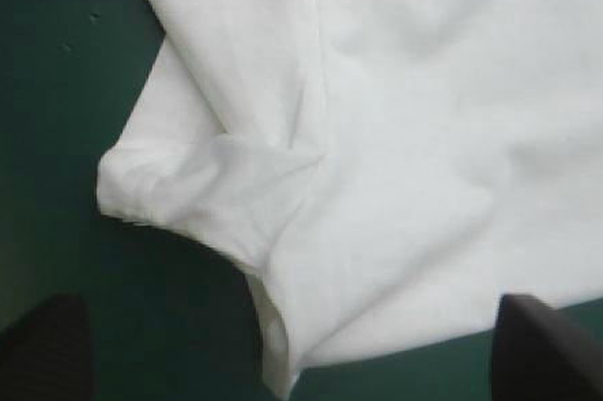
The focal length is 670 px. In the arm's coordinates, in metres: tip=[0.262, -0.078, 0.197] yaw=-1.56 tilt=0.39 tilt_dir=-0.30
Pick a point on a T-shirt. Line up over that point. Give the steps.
T-shirt: pixel (437, 93)
Where the gripper would land: (263, 275)
Gap right in the picture ≈ 0.070 m
Gap up in the picture ≈ 0.057 m
Picture right, in the arm's axes = (cos(yaw), sin(yaw)) = (cos(-1.56), sin(-1.56)) = (0.011, -1.000)
Picture up, in the arm's axes = (-sin(yaw), cos(yaw)) = (1.000, 0.011)
Move = gap right · picture right + gap up · picture up = 0.070 · (0.011, -1.000) + 0.057 · (1.000, 0.011) = (0.058, -0.069) m
Target = tip + move = (0.262, -0.078) + (0.058, -0.069) = (0.320, -0.147) m
Distance to move = √(0.058² + (-0.069)²) = 0.090 m
Already lined up (within 0.02 m)? 0.090 ≥ 0.02, so no
